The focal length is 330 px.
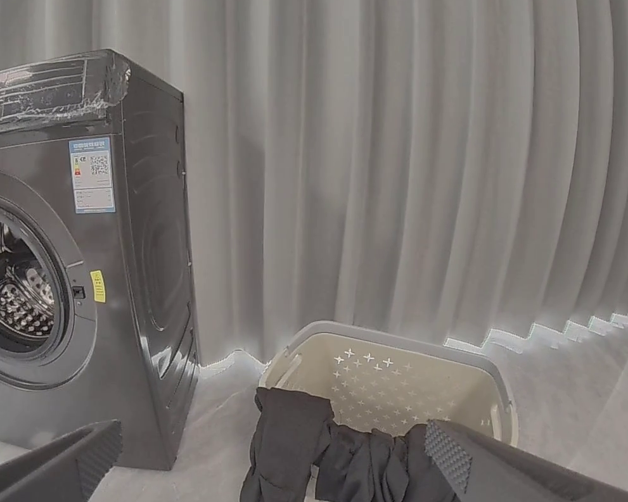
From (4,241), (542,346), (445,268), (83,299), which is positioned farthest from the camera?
(542,346)

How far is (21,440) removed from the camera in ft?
1.751

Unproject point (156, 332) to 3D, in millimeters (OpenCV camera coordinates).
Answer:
(-298, 156, 574)

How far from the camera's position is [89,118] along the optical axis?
0.377 meters

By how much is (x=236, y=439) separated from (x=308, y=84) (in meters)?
0.967

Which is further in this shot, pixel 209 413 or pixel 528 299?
pixel 528 299

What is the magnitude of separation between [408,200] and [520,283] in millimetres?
631

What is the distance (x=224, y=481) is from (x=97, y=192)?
64.8 centimetres

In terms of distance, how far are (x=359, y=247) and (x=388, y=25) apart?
65.0 cm

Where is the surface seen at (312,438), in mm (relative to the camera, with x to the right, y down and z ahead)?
(3, 240, 386)

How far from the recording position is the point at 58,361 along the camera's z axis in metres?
0.490

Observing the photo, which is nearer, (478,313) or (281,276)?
(281,276)

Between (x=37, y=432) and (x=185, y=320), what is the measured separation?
0.462 meters

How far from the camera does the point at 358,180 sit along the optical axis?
901 mm

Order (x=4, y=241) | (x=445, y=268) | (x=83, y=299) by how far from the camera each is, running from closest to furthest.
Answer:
(x=83, y=299) < (x=4, y=241) < (x=445, y=268)

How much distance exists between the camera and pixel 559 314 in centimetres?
123.0

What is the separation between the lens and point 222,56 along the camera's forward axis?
78.4cm

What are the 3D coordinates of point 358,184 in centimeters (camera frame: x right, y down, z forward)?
(12.4, -18.3, 90.3)

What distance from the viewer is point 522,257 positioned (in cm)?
113.8

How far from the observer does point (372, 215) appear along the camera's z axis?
39.02 inches

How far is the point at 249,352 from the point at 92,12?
118.8cm

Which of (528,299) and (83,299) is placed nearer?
(83,299)

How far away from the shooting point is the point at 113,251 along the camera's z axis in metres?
0.440
